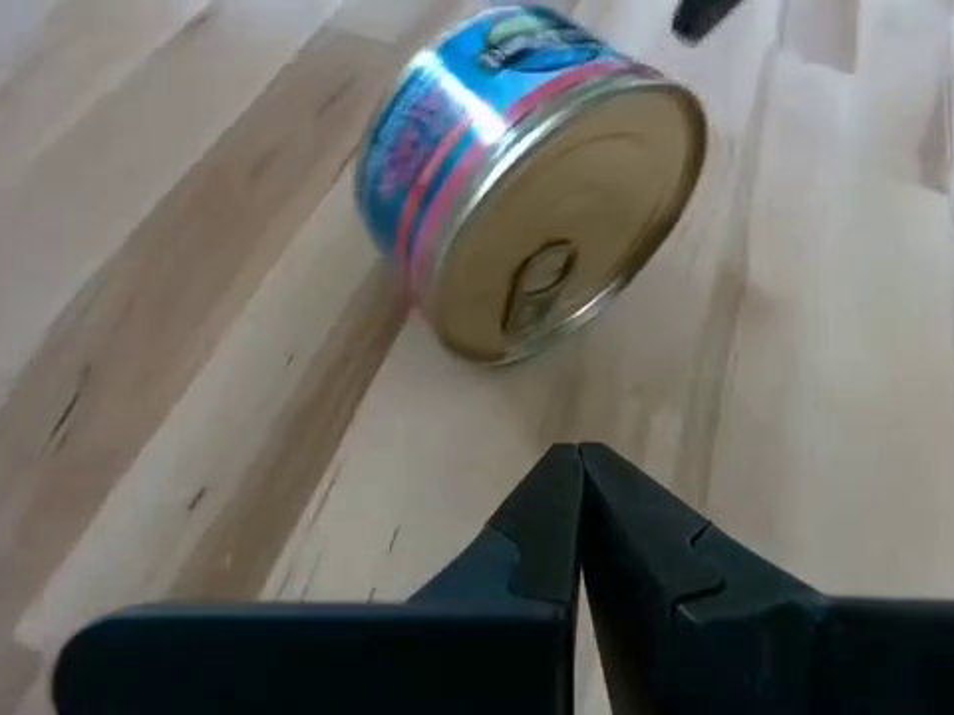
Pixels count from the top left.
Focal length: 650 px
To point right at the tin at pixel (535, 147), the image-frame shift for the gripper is up.
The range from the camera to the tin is 12.8 centimeters.
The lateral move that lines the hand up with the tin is 0.8 centimeters to the left.
